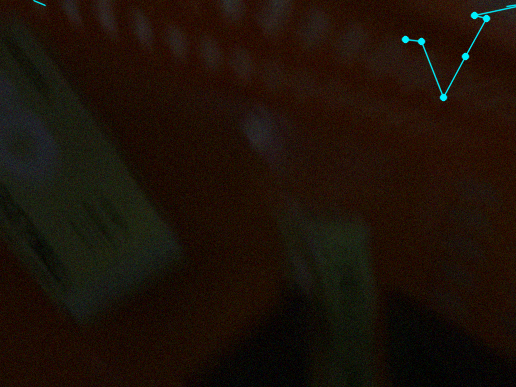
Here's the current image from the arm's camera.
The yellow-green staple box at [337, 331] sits 1 cm from the gripper's fingertips.
